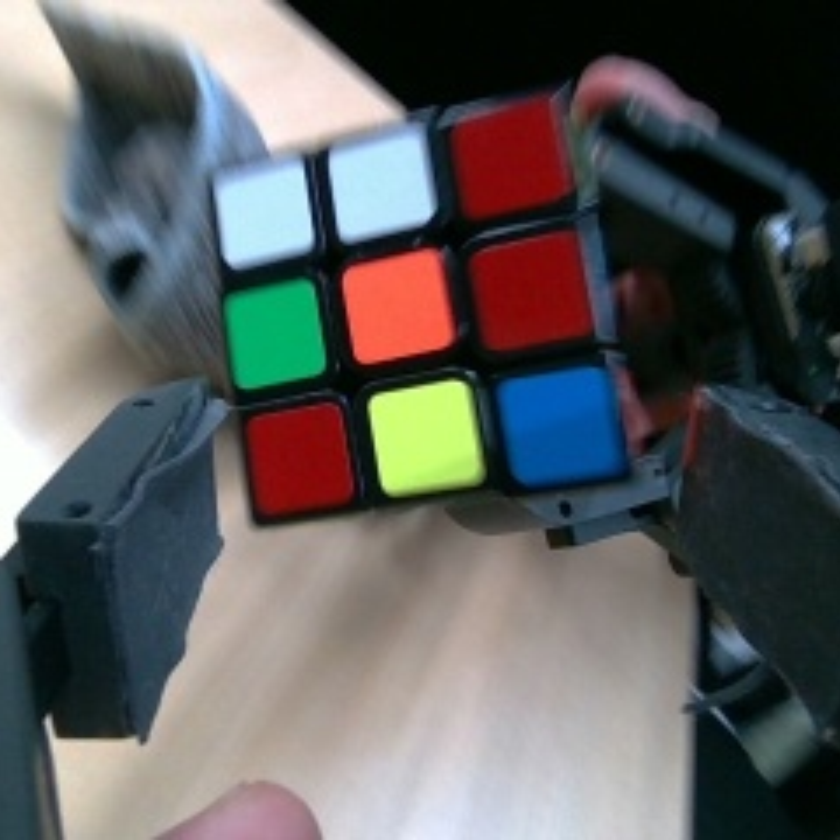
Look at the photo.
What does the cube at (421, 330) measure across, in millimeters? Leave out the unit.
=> 73
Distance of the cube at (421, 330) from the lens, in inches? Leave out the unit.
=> 5.7
